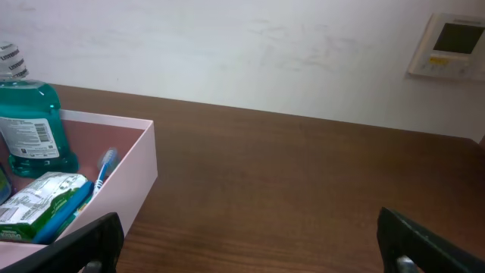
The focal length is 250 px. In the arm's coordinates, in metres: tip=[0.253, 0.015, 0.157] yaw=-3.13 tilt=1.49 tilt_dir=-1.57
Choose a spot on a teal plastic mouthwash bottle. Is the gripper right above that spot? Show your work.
Teal plastic mouthwash bottle: pixel (31, 123)
Spot straight below the gripper: below the image
Offset right in the image ≈ -0.239 m
Offset up in the image ≈ 0.191 m
Image right, in the arm's axes = (cos(yaw), sin(yaw)) = (cos(-3.13), sin(-3.13)) = (-1.000, -0.012)
Image up, in the arm's axes = (-sin(yaw), cos(yaw)) = (0.012, -1.000)
Move = offset right * image right + offset up * image up = -0.239 * (-1.000, -0.012) + 0.191 * (0.012, -1.000) = (0.241, -0.188) m
Target = tip + move = (0.253, 0.015) + (0.241, -0.188) = (0.494, -0.173) m
Length of the move = sqrt(0.241^2 + (-0.188)^2) = 0.306 m
Lined up (within 0.02 m)? 0.306 >= 0.02, so no
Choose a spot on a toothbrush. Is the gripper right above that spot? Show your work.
Toothbrush: pixel (108, 162)
Spot straight below the gripper: below the image
Offset right in the image ≈ -0.159 m
Offset up in the image ≈ 0.196 m
Image right, in the arm's axes = (cos(yaw), sin(yaw)) = (cos(-3.13), sin(-3.13)) = (-1.000, -0.012)
Image up, in the arm's axes = (-sin(yaw), cos(yaw)) = (0.012, -1.000)
Move = offset right * image right + offset up * image up = -0.159 * (-1.000, -0.012) + 0.196 * (0.012, -1.000) = (0.161, -0.194) m
Target = tip + move = (0.253, 0.015) + (0.161, -0.194) = (0.414, -0.179) m
Length of the move = sqrt(0.161^2 + (-0.194)^2) = 0.252 m
Lined up (within 0.02 m)? 0.252 >= 0.02, so no
